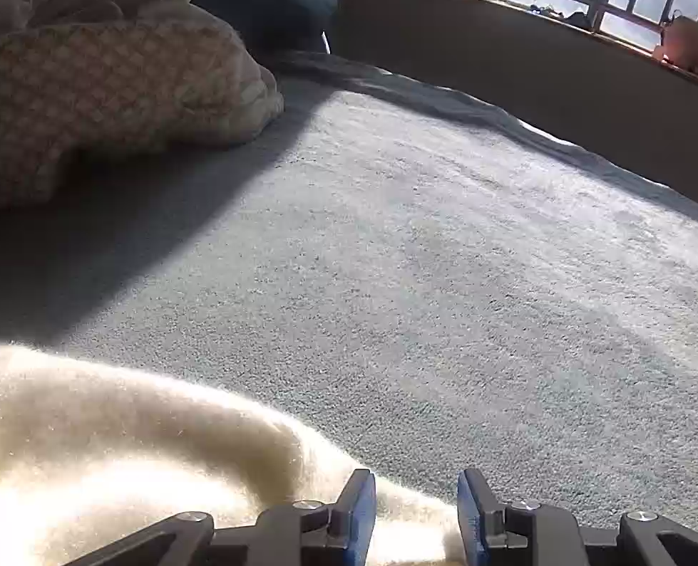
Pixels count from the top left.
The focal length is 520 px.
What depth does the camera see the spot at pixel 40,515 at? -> Its depth is about 12.9cm.
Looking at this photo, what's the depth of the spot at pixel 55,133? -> Close to 29.8cm.
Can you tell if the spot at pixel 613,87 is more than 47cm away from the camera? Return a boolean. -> True
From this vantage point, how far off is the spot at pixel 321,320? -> About 24.9cm from the camera.
